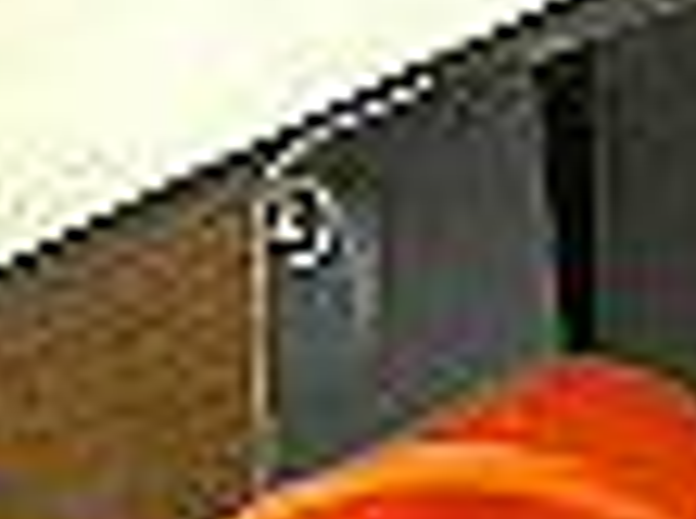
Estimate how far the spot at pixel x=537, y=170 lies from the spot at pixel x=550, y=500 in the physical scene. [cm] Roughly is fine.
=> 46 cm
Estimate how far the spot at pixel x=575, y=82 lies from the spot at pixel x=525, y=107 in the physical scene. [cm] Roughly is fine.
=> 4 cm
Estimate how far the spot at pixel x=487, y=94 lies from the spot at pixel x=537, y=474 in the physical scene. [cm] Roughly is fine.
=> 51 cm
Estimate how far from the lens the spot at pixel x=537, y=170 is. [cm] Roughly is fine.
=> 58 cm
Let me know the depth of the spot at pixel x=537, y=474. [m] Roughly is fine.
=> 0.12 m
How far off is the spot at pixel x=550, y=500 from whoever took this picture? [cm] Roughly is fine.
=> 13 cm
